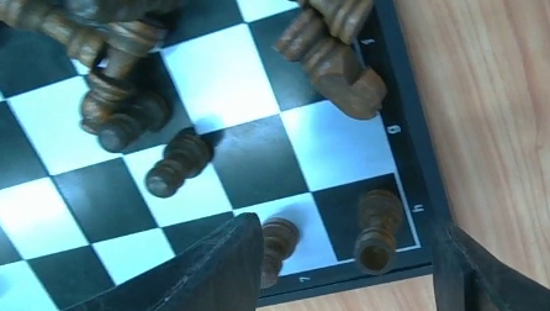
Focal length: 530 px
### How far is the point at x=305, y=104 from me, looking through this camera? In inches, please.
7.1 in.

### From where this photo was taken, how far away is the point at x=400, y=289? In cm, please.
22.2 cm.

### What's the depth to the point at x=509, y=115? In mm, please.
181 mm.

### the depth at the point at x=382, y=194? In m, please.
0.185 m.

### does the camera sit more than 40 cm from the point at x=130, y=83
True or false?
False.

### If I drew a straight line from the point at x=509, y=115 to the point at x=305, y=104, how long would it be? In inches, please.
2.9 in.

